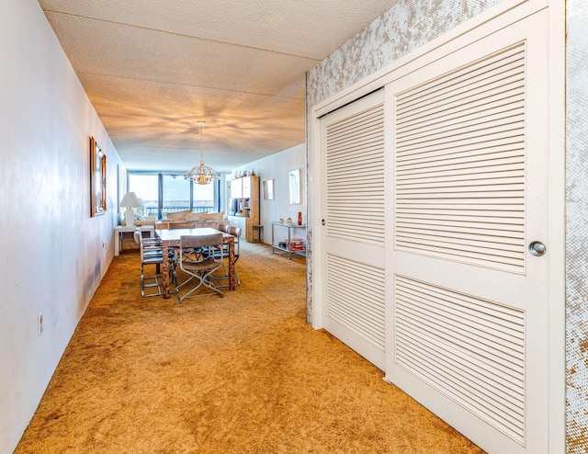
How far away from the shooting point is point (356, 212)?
2.47m

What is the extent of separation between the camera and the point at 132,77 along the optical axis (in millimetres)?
3143

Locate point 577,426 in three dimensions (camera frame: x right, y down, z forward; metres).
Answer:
(1.00, 0.71, 1.18)

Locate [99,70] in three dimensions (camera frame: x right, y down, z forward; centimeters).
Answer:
(-174, -140, 298)

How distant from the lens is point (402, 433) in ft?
5.30

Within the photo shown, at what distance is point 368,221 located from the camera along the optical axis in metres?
2.34

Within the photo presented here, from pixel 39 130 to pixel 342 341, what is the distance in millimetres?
2474

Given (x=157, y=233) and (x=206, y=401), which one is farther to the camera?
(x=157, y=233)

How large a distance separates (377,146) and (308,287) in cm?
145

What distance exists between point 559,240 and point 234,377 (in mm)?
1882

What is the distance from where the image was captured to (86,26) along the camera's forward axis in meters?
2.24

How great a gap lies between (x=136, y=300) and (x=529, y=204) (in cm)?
387

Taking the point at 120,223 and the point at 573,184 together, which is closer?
the point at 573,184

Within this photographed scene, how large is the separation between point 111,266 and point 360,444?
565 cm

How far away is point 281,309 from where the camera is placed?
3.53m

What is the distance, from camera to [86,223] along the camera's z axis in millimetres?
3604

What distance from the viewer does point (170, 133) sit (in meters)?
5.61

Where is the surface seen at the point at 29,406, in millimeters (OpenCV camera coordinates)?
(-1341, 912, 1688)

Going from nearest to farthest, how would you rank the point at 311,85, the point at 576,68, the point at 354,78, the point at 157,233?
the point at 576,68, the point at 354,78, the point at 311,85, the point at 157,233

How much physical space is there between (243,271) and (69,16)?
3.95 metres

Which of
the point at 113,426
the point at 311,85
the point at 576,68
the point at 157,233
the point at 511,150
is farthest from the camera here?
the point at 157,233

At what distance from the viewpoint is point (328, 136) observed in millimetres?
2799
